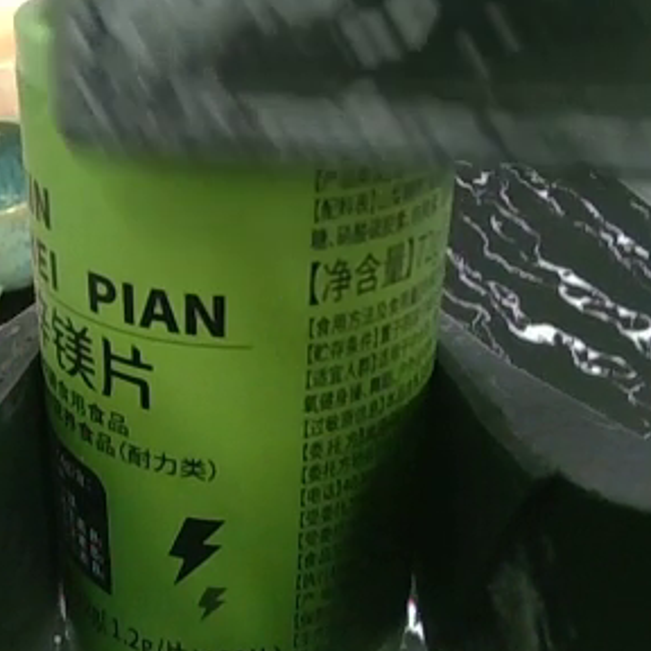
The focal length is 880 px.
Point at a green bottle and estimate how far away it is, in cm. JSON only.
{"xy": [238, 317], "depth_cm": 8.6}
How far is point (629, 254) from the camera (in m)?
0.68
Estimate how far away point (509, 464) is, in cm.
8.2
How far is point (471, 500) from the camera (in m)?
0.10
